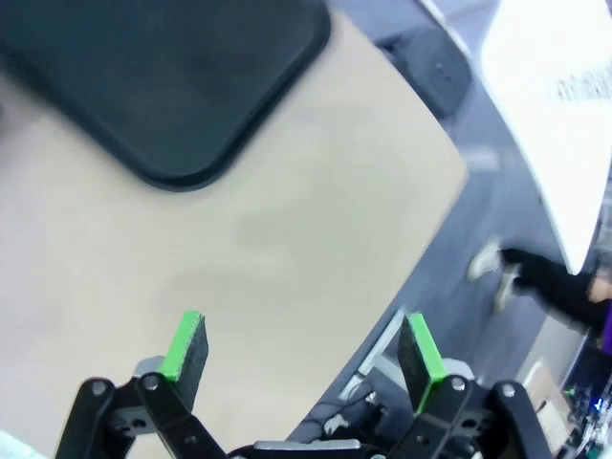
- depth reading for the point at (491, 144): 165.5 cm.
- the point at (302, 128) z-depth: 32.6 cm.
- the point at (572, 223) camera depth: 60.7 cm.
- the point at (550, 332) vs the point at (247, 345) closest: The point at (247, 345).
